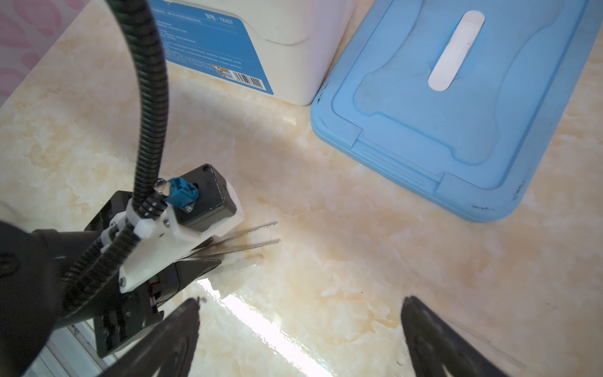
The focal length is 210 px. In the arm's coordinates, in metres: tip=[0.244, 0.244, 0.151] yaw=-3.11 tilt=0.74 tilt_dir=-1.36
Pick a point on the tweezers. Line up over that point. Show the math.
Tweezers: pixel (256, 247)
Going straight down, the gripper lands at: (318, 273)
Gap right in the image ≈ -0.072 m
Gap up in the image ≈ 0.027 m
Image right, in the arm's axes = (cos(yaw), sin(yaw)) = (cos(-3.11), sin(-3.11)) = (-1.000, -0.032)
Image up, in the arm's axes = (-sin(yaw), cos(yaw)) = (0.032, -1.000)
Move = gap right × image right + gap up × image up = -0.072 × (-1.000, -0.032) + 0.027 × (0.032, -1.000) = (0.073, -0.025) m
New position = tip + move = (0.244, 0.244) + (0.073, -0.025) = (0.317, 0.219) m
Length of the move = √(0.073² + (-0.025)²) = 0.077 m
Already lined up (within 0.02 m)? 0.077 ≥ 0.02, so no
